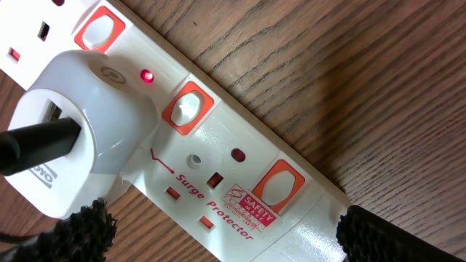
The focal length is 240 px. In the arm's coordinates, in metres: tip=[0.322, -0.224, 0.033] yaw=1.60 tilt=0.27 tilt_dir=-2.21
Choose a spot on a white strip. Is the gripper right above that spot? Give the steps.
White strip: pixel (218, 171)
Spot straight below the gripper: (237, 197)
Gap right in the picture ≈ -0.009 m
Gap up in the picture ≈ 0.011 m
Picture right, in the arm's axes = (cos(yaw), sin(yaw)) = (cos(1.60), sin(1.60)) = (-0.029, 1.000)
Picture up, in the arm's axes = (-sin(yaw), cos(yaw)) = (-1.000, -0.029)
Move = gap right × picture right + gap up × picture up = -0.009 × (-0.029, 1.000) + 0.011 × (-1.000, -0.029) = (-0.011, -0.009) m
Goal = tip + move = (0.322, -0.224) + (-0.011, -0.009) = (0.311, -0.233) m
Distance to move = √((-0.011)² + (-0.009)²) = 0.014 m
Lined up (within 0.02 m)? 0.014 < 0.02, so yes
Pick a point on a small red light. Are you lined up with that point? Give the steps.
Small red light: pixel (148, 76)
Spot straight below the gripper: (237, 197)
Gap right in the picture ≈ -0.042 m
Gap up in the picture ≈ 0.053 m
Picture right, in the arm's axes = (cos(yaw), sin(yaw)) = (cos(1.60), sin(1.60)) = (-0.029, 1.000)
Picture up, in the arm's axes = (-sin(yaw), cos(yaw)) = (-1.000, -0.029)
Move = gap right × picture right + gap up × picture up = -0.042 × (-0.029, 1.000) + 0.053 × (-1.000, -0.029) = (-0.052, -0.044) m
Goal = tip + move = (0.322, -0.224) + (-0.052, -0.044) = (0.270, -0.268) m
Distance to move = √((-0.052)² + (-0.044)²) = 0.068 m
Lined up (within 0.02 m)? 0.068 ≥ 0.02, so no
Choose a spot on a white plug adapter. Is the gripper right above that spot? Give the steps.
White plug adapter: pixel (80, 146)
Spot straight below the gripper: (237, 197)
Gap right in the picture ≈ -0.049 m
Gap up in the picture ≈ 0.031 m
Picture right, in the arm's axes = (cos(yaw), sin(yaw)) = (cos(1.60), sin(1.60)) = (-0.029, 1.000)
Picture up, in the arm's axes = (-sin(yaw), cos(yaw)) = (-1.000, -0.029)
Move = gap right × picture right + gap up × picture up = -0.049 × (-0.029, 1.000) + 0.031 × (-1.000, -0.029) = (-0.030, -0.050) m
Goal = tip + move = (0.322, -0.224) + (-0.030, -0.050) = (0.292, -0.274) m
Distance to move = √((-0.030)² + (-0.050)²) = 0.058 m
Lined up (within 0.02 m)? 0.058 ≥ 0.02, so no
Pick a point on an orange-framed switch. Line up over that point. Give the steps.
Orange-framed switch: pixel (188, 108)
Spot straight below the gripper: (237, 197)
Gap right in the picture ≈ -0.024 m
Gap up in the picture ≈ 0.040 m
Picture right, in the arm's axes = (cos(yaw), sin(yaw)) = (cos(1.60), sin(1.60)) = (-0.029, 1.000)
Picture up, in the arm's axes = (-sin(yaw), cos(yaw)) = (-1.000, -0.029)
Move = gap right × picture right + gap up × picture up = -0.024 × (-0.029, 1.000) + 0.040 × (-1.000, -0.029) = (-0.039, -0.025) m
Goal = tip + move = (0.322, -0.224) + (-0.039, -0.025) = (0.283, -0.249) m
Distance to move = √((-0.039)² + (-0.025)²) = 0.046 m
Lined up already (within 0.02 m)? 0.046 ≥ 0.02, so no
